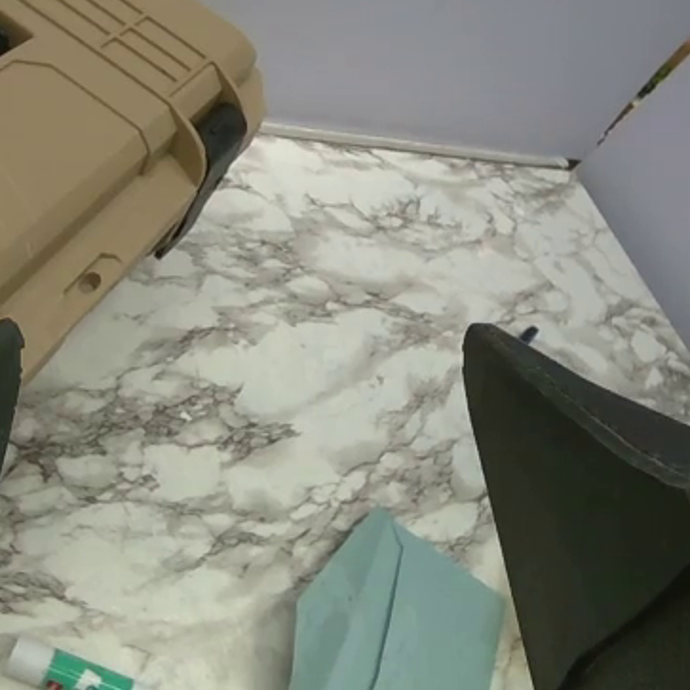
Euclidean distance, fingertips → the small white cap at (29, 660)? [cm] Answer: around 34.8 centimetres
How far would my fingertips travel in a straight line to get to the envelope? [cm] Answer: around 44.9 centimetres
